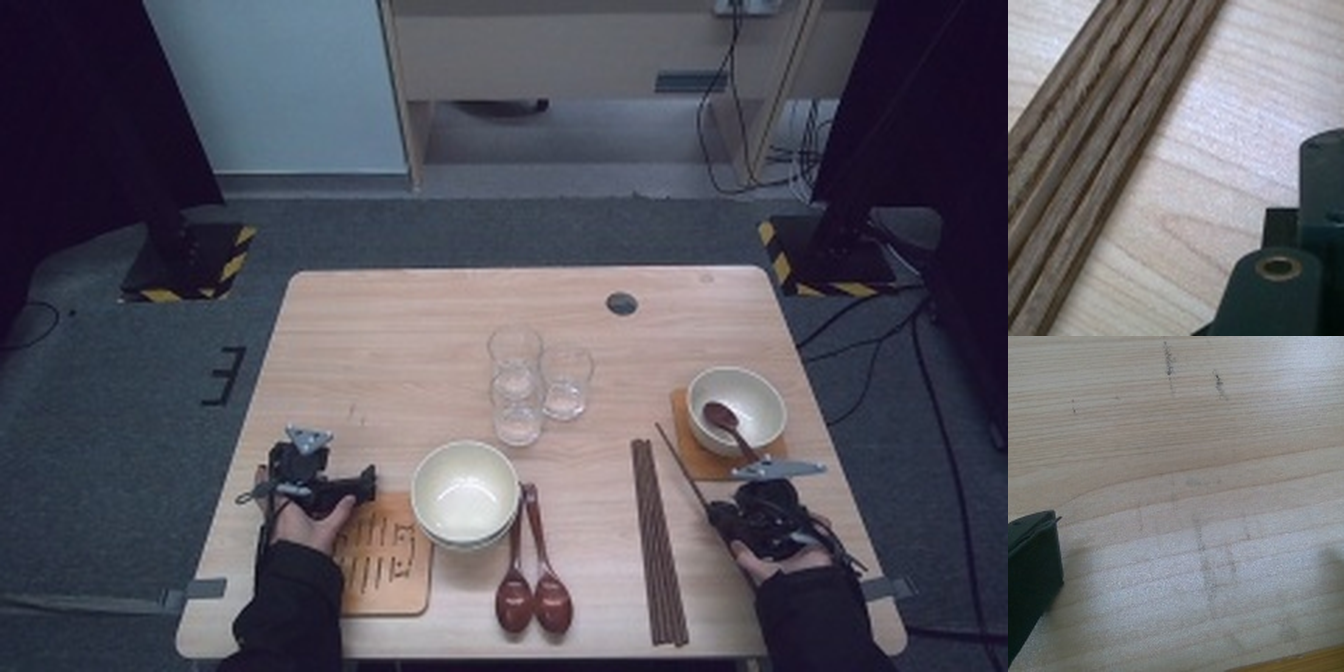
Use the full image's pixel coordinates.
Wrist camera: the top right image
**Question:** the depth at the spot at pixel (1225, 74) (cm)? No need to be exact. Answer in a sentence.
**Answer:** The spot at pixel (1225, 74) sits 14 centimeters from the camera.

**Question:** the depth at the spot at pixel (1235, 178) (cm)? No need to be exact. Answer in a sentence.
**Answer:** The spot at pixel (1235, 178) sits 13 centimeters from the camera.

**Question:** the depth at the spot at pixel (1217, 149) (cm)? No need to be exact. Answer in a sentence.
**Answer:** The spot at pixel (1217, 149) sits 14 centimeters from the camera.

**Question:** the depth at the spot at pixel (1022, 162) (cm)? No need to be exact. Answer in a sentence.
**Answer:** The spot at pixel (1022, 162) sits 14 centimeters from the camera.

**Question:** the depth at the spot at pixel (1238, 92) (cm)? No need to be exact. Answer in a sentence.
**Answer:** The spot at pixel (1238, 92) sits 14 centimeters from the camera.

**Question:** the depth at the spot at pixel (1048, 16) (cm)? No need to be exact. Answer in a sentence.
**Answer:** The spot at pixel (1048, 16) sits 16 centimeters from the camera.

